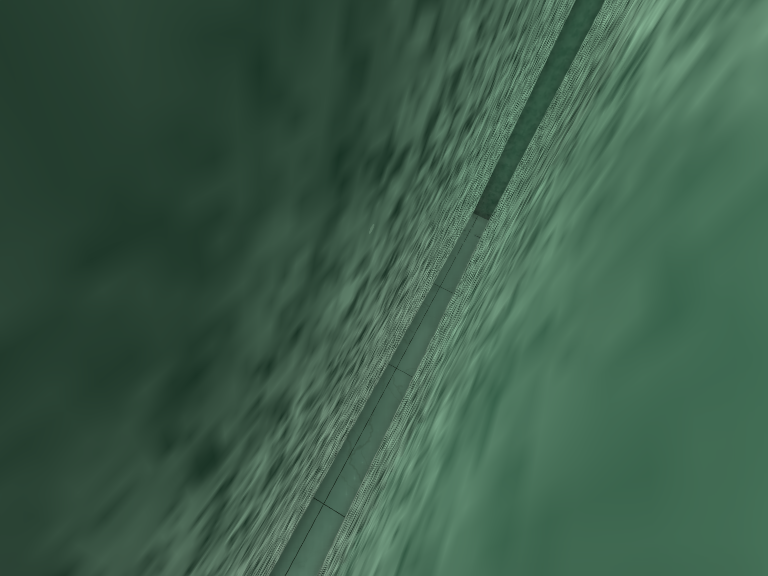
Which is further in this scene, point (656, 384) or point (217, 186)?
point (217, 186)

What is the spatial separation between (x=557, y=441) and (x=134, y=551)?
21.1 cm

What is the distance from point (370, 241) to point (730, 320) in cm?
28.7

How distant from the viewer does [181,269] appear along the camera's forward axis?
0.405ft

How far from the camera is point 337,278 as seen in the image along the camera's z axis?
29.7 centimetres

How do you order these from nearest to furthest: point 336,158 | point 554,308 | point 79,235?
point 79,235 < point 554,308 < point 336,158

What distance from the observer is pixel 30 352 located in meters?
0.089

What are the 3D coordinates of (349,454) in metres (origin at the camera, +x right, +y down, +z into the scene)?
(-0.123, 0.592, 1.377)

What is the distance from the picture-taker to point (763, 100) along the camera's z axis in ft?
0.280

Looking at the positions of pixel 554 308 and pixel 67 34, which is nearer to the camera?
pixel 67 34

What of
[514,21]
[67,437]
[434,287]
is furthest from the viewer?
[434,287]

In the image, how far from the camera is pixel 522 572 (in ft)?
0.279

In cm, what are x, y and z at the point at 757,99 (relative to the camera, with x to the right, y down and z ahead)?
(8.5, -4.3, 8.8)

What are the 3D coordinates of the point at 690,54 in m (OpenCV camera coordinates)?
(0.120, -0.091, 0.152)

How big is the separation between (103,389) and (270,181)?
88 mm

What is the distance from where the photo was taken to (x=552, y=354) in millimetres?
135

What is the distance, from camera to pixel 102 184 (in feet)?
0.280

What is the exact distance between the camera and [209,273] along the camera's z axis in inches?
5.46

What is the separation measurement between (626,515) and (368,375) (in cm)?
95.8

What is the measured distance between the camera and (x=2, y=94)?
0.063m

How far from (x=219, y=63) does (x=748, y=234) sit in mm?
121

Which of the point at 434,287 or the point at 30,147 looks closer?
the point at 30,147

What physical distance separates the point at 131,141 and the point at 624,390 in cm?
12.1
